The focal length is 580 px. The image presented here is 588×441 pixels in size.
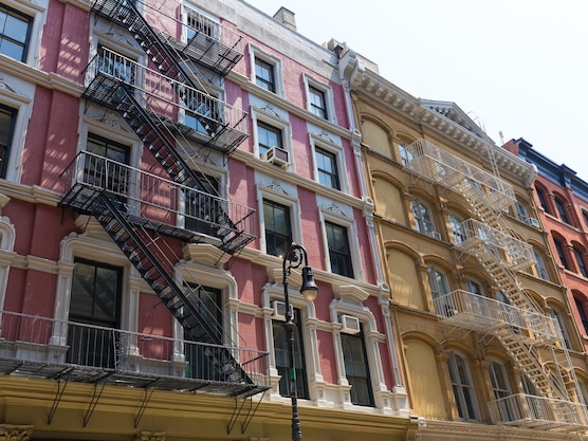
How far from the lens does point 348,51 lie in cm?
2455

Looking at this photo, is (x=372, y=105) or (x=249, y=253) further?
(x=372, y=105)

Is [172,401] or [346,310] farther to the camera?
[346,310]

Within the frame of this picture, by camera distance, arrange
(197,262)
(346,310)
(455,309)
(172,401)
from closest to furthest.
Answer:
1. (172,401)
2. (197,262)
3. (346,310)
4. (455,309)

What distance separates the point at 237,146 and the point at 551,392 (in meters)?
14.5

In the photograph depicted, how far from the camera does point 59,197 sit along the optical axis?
13201 millimetres

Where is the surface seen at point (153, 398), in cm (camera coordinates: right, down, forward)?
(-298, 378, 1229)

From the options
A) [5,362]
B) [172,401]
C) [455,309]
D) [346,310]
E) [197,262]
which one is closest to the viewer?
[5,362]

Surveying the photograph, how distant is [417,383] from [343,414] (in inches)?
158

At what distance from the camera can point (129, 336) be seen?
42.0ft

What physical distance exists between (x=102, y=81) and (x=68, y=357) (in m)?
6.93

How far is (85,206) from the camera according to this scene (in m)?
13.2

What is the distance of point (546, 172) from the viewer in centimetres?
3489

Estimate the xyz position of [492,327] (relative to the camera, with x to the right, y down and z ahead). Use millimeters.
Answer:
(7342, 3955, 21522)

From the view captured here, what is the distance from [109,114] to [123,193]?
7.95 feet

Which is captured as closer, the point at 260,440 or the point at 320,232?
the point at 260,440

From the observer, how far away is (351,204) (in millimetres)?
20817

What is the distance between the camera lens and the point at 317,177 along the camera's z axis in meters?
20.5

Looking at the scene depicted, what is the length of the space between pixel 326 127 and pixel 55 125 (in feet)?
34.8

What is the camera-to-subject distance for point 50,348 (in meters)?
11.5

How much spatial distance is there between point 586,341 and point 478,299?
9621mm

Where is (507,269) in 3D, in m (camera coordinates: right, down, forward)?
(8.80, 2.01, 24.02)

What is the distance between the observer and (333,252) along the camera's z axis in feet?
63.9
